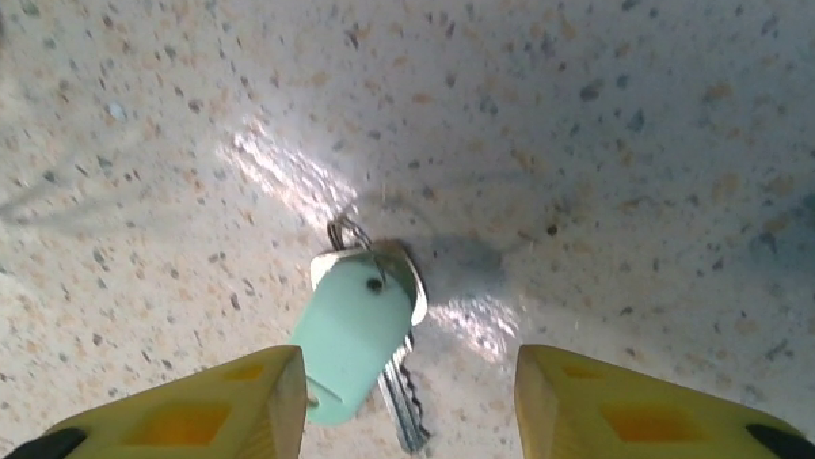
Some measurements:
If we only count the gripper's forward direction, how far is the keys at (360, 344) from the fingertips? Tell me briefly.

1.9 cm.

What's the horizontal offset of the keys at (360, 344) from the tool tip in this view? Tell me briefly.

About 1.1 cm to the left, I think.

